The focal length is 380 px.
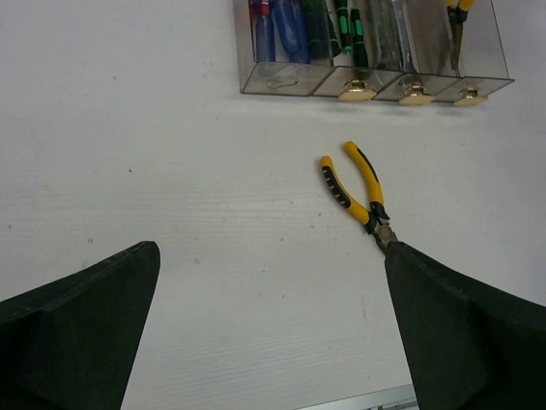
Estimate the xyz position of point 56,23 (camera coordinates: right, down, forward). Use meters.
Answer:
(-0.196, -0.164, 0.345)

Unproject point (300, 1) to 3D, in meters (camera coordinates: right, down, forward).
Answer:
(0.029, -0.217, 0.400)

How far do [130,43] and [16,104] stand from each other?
0.113 metres

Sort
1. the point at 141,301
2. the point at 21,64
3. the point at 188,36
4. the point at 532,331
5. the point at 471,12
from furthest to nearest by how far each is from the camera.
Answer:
1. the point at 471,12
2. the point at 188,36
3. the point at 21,64
4. the point at 141,301
5. the point at 532,331

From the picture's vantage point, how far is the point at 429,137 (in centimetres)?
45.7

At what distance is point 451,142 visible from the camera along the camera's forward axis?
46.7 cm

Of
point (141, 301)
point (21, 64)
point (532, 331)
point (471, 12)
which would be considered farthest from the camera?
point (471, 12)

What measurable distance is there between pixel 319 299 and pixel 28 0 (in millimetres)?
385

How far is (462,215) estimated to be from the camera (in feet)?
1.488

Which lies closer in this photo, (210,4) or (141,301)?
(141,301)

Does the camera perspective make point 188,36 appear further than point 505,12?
No

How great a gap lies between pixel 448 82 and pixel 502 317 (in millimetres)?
396

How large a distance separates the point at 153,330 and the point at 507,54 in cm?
58.3

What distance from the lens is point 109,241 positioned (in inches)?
12.94

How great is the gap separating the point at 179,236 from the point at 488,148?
408 millimetres

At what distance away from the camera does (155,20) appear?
0.374 m

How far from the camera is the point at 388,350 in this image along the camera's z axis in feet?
1.289

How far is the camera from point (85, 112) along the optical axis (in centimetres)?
34.0

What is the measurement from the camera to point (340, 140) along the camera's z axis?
0.417m

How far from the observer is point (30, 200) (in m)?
0.315

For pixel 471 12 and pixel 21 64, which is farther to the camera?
pixel 471 12

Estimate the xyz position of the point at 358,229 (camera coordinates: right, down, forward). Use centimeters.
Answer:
(9.2, 2.7, 40.5)

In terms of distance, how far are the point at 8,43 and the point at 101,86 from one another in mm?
80
